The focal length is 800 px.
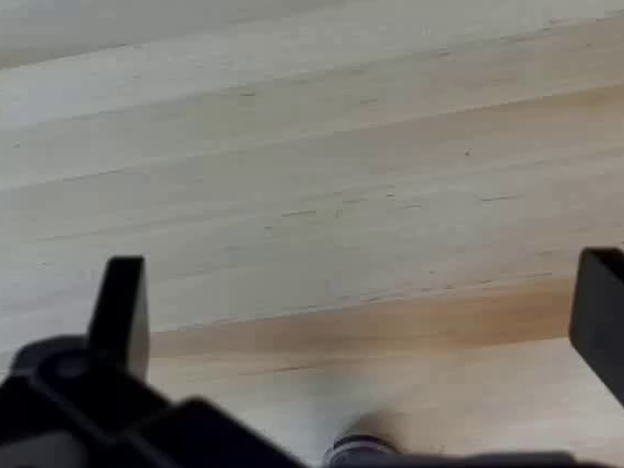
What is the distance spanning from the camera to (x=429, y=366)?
1.582ft

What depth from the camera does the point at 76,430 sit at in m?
0.104

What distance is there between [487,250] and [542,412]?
10.2 cm

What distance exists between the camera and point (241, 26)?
44.1 centimetres

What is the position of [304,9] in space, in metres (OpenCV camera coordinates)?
(-0.004, -0.124, 0.438)

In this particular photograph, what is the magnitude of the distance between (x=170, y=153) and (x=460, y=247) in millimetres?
173

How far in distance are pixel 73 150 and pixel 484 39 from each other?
23.9cm

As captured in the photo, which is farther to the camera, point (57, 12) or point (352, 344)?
point (352, 344)

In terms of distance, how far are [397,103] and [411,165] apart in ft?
0.117

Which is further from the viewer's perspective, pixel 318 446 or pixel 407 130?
pixel 318 446

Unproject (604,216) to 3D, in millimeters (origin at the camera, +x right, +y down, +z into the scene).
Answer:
(157, -10, 459)

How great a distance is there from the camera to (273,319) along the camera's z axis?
47.9 centimetres

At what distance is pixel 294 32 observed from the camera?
1.446 feet

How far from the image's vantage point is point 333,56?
0.443 meters

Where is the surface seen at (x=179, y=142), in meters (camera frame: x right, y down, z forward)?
(-0.077, -0.053, 0.456)

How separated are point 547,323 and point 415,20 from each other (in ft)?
0.609

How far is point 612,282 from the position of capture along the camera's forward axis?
15.5 cm

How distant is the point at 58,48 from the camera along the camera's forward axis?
1.462ft

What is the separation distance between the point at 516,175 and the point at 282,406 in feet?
0.630

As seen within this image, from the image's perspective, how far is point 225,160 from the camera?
458 millimetres

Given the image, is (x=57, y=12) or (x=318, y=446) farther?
(x=318, y=446)
